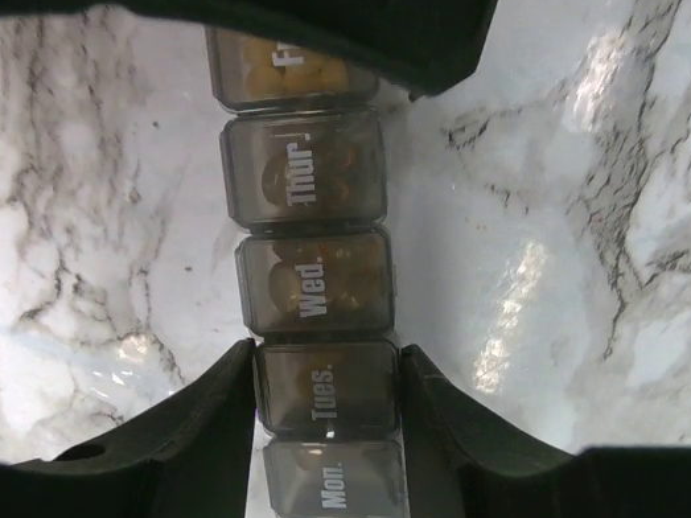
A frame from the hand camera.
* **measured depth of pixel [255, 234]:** 0.133 m
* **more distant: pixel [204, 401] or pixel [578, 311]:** pixel [578, 311]
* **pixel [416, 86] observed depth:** 0.097 m
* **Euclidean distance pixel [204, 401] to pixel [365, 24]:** 0.071 m
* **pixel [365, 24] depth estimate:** 0.076 m
